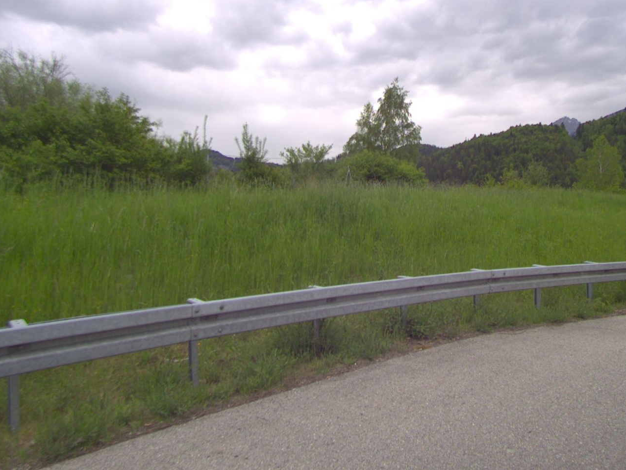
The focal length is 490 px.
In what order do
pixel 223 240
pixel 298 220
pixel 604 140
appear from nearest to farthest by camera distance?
pixel 223 240, pixel 298 220, pixel 604 140

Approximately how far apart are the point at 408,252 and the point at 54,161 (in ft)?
29.7

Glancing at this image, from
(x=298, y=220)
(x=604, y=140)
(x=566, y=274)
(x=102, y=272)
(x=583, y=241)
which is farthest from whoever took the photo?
(x=604, y=140)

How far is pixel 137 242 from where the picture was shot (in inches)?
286

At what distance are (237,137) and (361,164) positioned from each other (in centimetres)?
863

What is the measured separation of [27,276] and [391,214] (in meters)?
7.55

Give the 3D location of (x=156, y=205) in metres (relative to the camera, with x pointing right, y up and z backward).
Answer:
(-2.71, 0.50, -8.64)

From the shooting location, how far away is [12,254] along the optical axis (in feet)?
21.4

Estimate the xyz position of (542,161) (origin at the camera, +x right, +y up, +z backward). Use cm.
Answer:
(1885, 578, -3851)

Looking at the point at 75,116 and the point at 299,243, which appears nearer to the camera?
the point at 299,243

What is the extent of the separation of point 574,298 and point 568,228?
18.4 ft

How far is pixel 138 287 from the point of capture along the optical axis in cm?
639

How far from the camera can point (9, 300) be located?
5504 mm

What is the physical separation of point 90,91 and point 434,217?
11561 millimetres

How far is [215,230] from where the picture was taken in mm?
8143

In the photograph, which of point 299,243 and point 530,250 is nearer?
point 299,243

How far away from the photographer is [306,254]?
8178mm

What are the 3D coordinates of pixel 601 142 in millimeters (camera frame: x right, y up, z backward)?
(35143, 10791, -56671)

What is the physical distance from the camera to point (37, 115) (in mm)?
12405

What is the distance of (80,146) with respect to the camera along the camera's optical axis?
39.6 feet

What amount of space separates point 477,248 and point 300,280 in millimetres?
4272

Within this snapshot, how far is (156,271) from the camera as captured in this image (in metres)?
6.83
